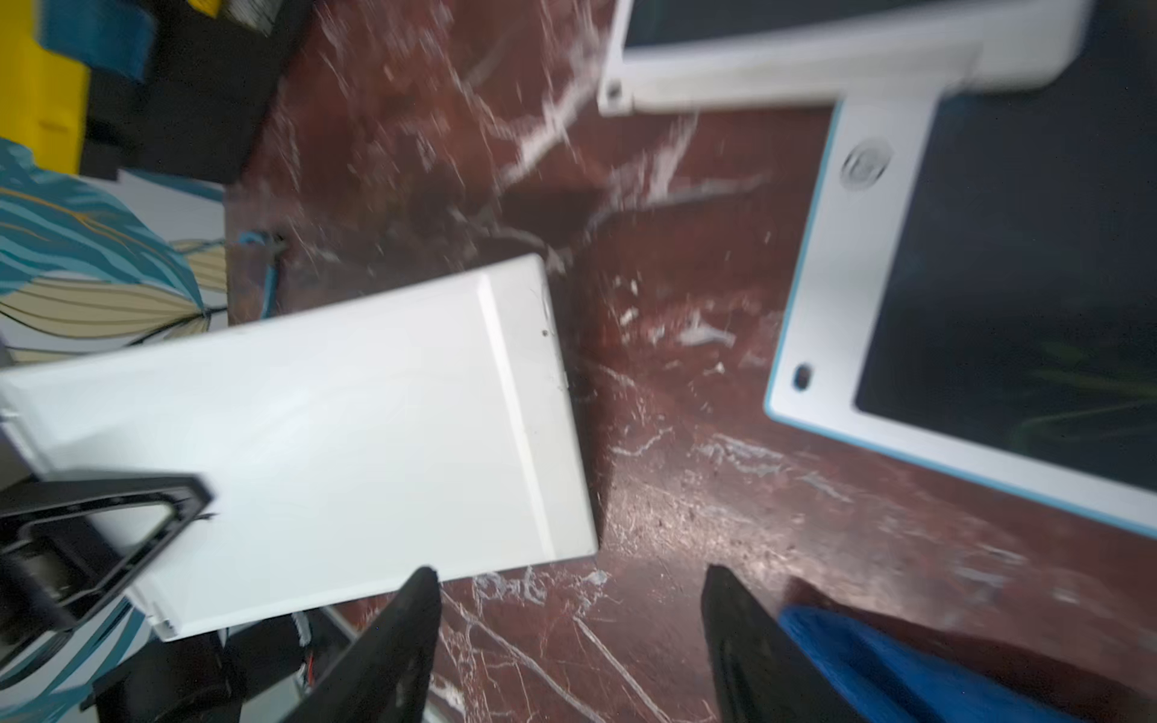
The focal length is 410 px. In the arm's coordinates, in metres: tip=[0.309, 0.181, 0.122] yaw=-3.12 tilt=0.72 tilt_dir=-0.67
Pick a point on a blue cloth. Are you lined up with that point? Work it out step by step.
Blue cloth: at (901, 686)
Going straight down, the gripper lands at: (710, 465)
Error right in the image ≈ 0.070 m
Error up in the image ≈ -0.059 m
Image right, in the arm's axes = (cos(yaw), sin(yaw)) = (cos(-3.12), sin(-3.12)) = (-1.000, -0.022)
Image up, in the arm's axes = (-sin(yaw), cos(yaw)) = (0.022, -1.000)
Move = error right · image right + error up · image up = 0.070 · (-1.000, -0.022) + (-0.059) · (0.022, -1.000) = (-0.071, 0.057) m
Goal = tip + move = (0.309, 0.181) + (-0.071, 0.057) = (0.238, 0.238) m
Length of the move = √((-0.071)² + 0.057²) = 0.091 m
Lined up (within 0.02 m)? 0.091 ≥ 0.02, so no
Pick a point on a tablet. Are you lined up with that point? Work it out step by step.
Tablet: at (970, 337)
Going straight down, the gripper lands at: (710, 465)
Error right in the image ≈ 0.086 m
Error up in the image ≈ 0.056 m
Image right, in the arm's axes = (cos(yaw), sin(yaw)) = (cos(-3.12), sin(-3.12)) = (-1.000, -0.022)
Image up, in the arm's axes = (-sin(yaw), cos(yaw)) = (0.022, -1.000)
Move = error right · image right + error up · image up = 0.086 · (-1.000, -0.022) + 0.056 · (0.022, -1.000) = (-0.085, -0.058) m
Goal = tip + move = (0.309, 0.181) + (-0.085, -0.058) = (0.224, 0.123) m
Length of the move = √((-0.085)² + (-0.058)²) = 0.103 m
Lined up (within 0.02 m)? 0.103 ≥ 0.02, so no
